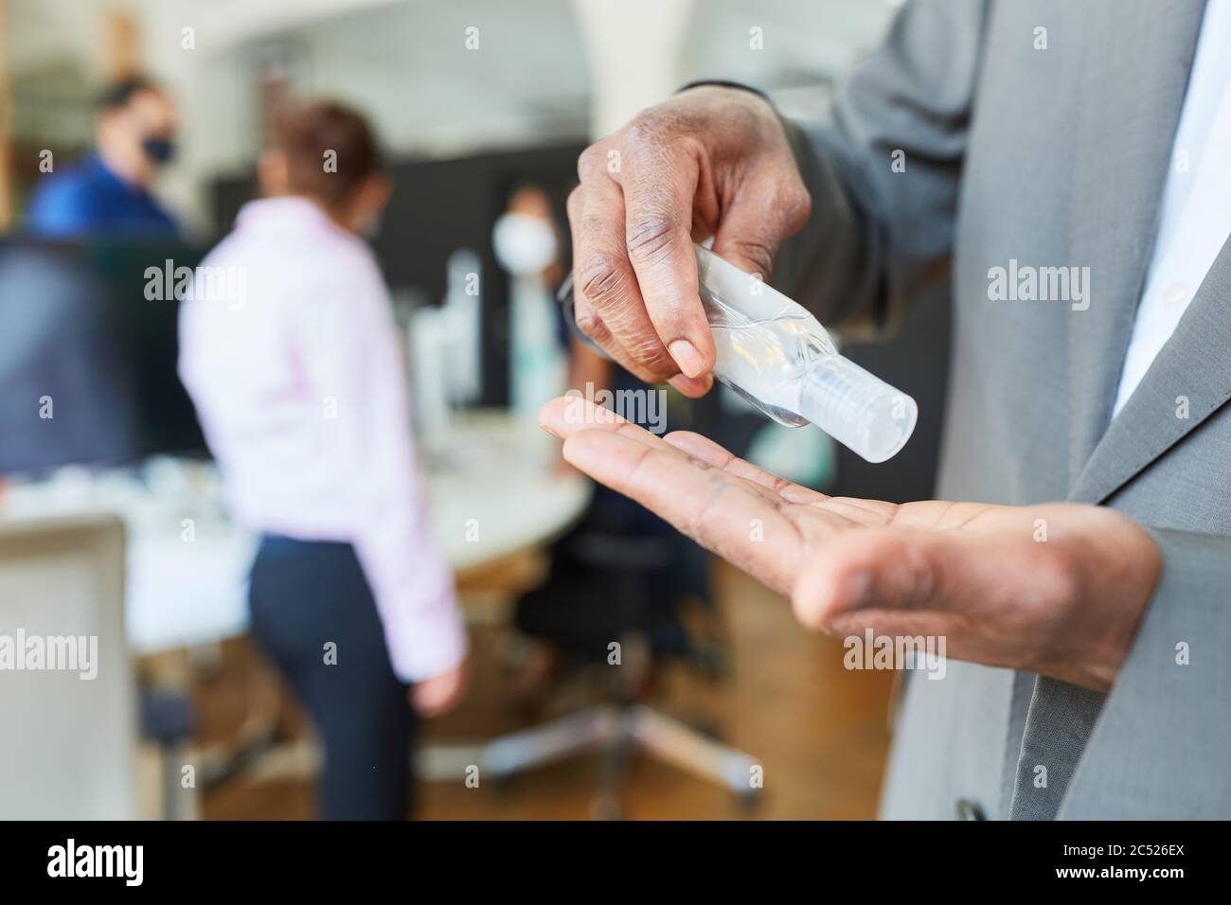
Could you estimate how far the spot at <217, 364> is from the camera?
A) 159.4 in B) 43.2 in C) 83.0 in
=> C
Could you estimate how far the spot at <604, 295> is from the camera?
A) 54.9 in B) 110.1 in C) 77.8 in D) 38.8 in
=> D
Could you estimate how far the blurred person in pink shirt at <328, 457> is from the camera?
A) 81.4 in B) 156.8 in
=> A
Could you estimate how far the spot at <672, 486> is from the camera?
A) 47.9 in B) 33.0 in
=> B
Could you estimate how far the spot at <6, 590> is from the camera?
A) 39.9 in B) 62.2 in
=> B
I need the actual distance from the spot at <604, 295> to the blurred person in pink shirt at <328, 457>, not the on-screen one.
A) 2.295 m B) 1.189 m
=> B
